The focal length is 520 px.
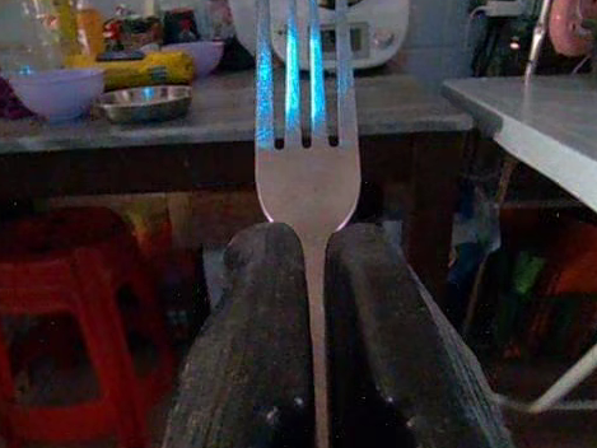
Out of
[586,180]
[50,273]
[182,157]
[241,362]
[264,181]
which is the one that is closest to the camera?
[241,362]

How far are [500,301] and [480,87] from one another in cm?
50.3

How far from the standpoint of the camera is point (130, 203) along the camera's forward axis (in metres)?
1.165

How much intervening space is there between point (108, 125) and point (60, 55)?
0.534 metres

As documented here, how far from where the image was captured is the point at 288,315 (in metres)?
0.069

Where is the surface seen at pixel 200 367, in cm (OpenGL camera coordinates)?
(-1.2, -1.8, -6.2)

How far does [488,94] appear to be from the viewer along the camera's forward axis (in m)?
0.805

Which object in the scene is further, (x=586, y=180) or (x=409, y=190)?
(x=409, y=190)

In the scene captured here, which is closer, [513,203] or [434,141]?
[434,141]

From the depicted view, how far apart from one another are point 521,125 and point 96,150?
1.775 ft

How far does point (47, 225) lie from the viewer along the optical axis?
3.318 ft

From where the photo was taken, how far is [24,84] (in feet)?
2.405

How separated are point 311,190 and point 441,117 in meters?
0.602

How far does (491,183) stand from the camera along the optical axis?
1005 mm

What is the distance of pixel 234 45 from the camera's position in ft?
3.720

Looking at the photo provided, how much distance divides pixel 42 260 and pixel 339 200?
928 mm

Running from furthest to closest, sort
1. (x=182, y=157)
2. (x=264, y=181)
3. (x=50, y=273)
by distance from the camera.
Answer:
(x=50, y=273) > (x=182, y=157) > (x=264, y=181)

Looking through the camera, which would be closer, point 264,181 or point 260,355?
point 260,355

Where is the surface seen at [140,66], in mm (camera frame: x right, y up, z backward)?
(-283, 280, -915)

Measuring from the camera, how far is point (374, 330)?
2.59 inches

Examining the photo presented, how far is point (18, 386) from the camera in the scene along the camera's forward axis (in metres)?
1.041

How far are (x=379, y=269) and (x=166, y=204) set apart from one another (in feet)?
3.771

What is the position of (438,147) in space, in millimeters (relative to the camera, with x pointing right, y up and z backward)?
(180, 100, -687)
